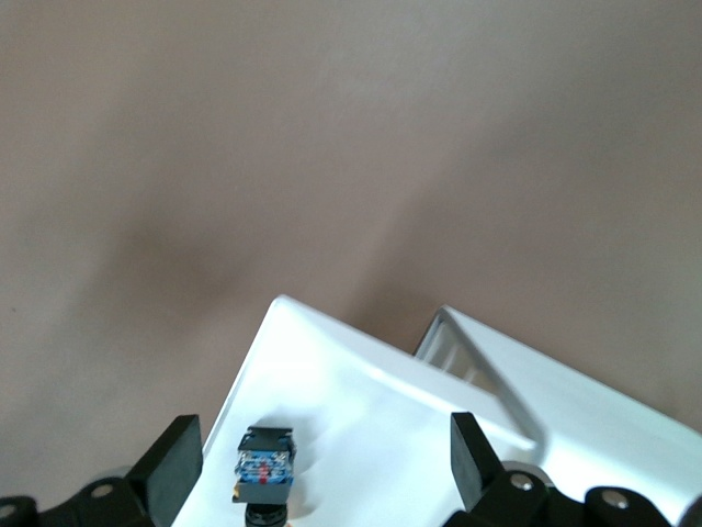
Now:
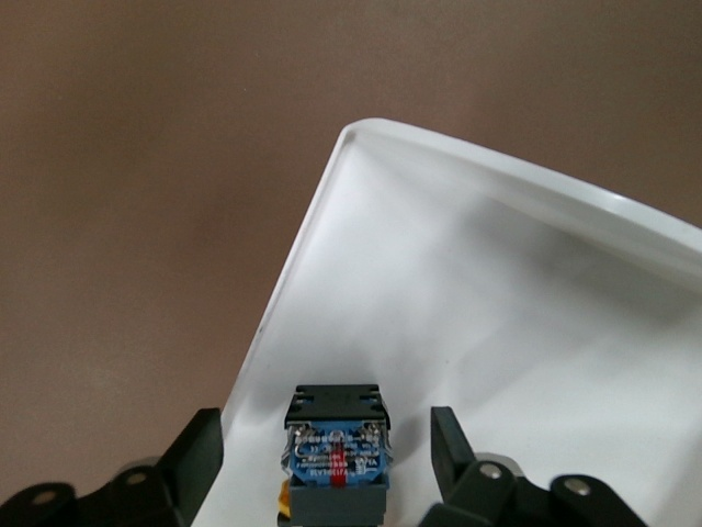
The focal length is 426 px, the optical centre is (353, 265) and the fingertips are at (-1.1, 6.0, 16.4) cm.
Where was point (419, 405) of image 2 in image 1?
[315, 441]
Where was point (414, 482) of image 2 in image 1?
[313, 482]
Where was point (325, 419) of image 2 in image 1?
[258, 450]
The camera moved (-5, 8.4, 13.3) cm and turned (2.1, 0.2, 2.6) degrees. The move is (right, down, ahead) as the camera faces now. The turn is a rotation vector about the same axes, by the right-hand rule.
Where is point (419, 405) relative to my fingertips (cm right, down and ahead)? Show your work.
In image 1: (315, 441)
Lens distortion: small
Corrected for the turn = (315, 441) rotated by (-2.1, -0.2, -2.6) degrees = (321, 461)
Shift in x = 321 − 419 = -98 px
Pixels from centre = 321 − 353 = -32 px
Depth = (focal length × move right − pixels from centre × move ahead) ÷ shift = (426 × (-5) − (-32) × 13.3) ÷ (-98) = (-2130 − (-425.6)) ÷ (-98) = -1704.4 ÷ (-98) = 17.4 cm
Right of the camera = (x − centre x) × depth ÷ focal length = (419 − 353) × 17.4 ÷ 426 = 2.7 cm
Down from the camera = (y − centre y) × depth ÷ focal length = (405 − 265) × 17.4 ÷ 426 = 5.7 cm
Offset = (right, down, depth) − fingertips = (2.7, 5.7, 17.4) − (-1.1, 6.0, 16.4) = (3.8, -0.3, 1.0) cm
Between the fingers? maybe
